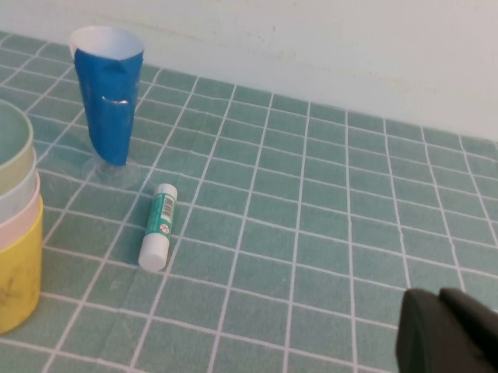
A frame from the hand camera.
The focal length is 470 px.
Checking: how far is the dark blue cone cup located at (120, 54) from my camera right now? Roughly is fine.
Answer:
37 cm
How wide is the glue stick from the gripper's point of view? Roughly is fine.
Answer:
2 cm
